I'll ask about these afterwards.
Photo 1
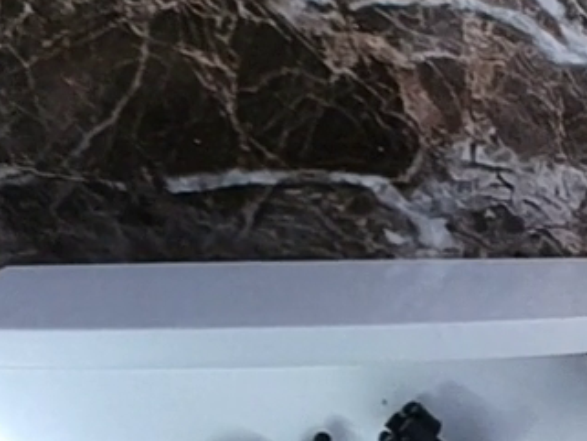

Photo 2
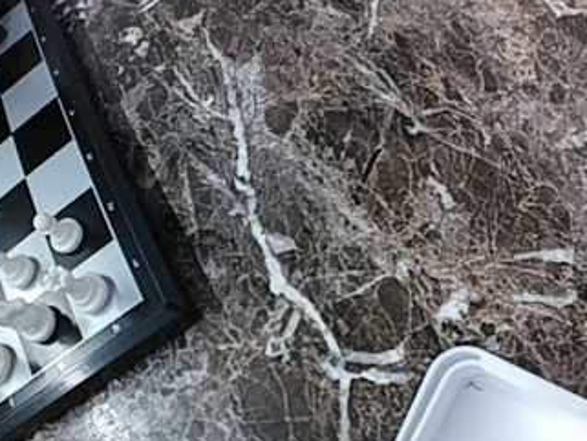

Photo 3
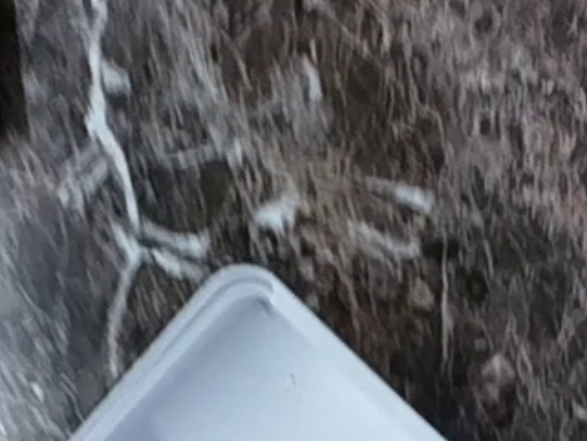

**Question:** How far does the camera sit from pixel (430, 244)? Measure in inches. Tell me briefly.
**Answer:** 7.9 inches from the camera.

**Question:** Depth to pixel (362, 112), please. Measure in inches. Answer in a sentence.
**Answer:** It's 8.1 inches away.

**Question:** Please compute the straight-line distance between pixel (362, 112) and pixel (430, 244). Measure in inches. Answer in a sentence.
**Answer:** It's about 1.9 inches.

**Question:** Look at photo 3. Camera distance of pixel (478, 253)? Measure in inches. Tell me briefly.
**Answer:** Looks like 7.9 inches.

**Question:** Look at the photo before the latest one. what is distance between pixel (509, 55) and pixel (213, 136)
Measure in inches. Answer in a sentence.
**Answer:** That's roughly 5.4 inches.

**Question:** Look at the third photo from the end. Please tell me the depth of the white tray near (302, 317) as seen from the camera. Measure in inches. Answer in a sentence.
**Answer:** It's 3.2 inches away.

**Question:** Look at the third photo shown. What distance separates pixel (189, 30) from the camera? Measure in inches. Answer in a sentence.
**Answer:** It's about 8.3 inches away.

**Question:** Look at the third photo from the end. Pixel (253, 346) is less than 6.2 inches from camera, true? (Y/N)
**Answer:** Y

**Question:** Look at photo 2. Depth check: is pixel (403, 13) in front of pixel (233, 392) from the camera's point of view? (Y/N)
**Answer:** N

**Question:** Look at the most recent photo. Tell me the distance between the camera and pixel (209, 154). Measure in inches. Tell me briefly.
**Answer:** 8.1 inches, roughly.

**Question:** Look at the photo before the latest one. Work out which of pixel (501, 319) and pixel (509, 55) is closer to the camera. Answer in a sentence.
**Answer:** Pretty sure it's pixel (501, 319).

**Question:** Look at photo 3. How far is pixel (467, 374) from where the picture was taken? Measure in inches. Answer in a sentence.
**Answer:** It's about 7.7 inches away.

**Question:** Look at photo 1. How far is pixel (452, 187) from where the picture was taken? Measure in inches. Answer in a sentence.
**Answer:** It's about 4.6 inches away.

